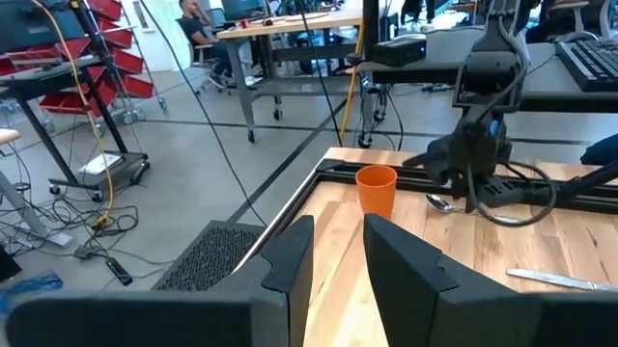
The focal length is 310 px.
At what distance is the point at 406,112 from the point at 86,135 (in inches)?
147.44

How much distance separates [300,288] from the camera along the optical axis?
72 mm

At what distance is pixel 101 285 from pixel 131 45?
3.424 metres

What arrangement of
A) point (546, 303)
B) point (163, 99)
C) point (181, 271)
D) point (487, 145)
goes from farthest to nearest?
point (163, 99)
point (181, 271)
point (487, 145)
point (546, 303)

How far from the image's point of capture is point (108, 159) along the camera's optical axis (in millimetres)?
2747

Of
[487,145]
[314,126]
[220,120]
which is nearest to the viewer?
[487,145]

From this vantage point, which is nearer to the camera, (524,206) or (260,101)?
(524,206)

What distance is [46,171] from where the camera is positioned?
3.078 meters

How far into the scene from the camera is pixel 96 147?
328.5 cm

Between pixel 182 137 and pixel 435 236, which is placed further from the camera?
pixel 182 137

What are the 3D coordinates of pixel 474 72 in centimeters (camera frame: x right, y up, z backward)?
(22.5, 14.4, -42.8)

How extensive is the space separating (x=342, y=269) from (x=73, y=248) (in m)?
2.238

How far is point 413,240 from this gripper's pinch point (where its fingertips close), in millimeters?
32

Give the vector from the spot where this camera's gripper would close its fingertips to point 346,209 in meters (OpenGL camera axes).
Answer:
(0.068, -0.055, -0.591)

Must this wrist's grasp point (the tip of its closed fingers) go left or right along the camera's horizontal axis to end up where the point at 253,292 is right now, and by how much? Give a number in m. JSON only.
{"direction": "left", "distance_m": 0.021}

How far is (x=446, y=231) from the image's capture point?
0.597 m

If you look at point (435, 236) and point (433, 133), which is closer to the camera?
point (435, 236)

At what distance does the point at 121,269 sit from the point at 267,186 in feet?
3.580

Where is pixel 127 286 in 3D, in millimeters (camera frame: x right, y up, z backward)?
(-998, -600, -1684)

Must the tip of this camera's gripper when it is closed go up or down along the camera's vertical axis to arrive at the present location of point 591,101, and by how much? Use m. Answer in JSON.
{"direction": "up", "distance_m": 0.196}

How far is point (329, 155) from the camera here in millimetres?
910

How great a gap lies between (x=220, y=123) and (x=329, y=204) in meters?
3.334

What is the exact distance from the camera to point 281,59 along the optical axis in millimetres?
3407

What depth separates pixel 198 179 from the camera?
8.711ft

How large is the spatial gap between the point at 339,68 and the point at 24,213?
3.171m

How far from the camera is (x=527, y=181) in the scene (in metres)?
0.654

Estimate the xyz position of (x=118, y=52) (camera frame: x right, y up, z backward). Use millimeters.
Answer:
(-2370, 1526, -3797)
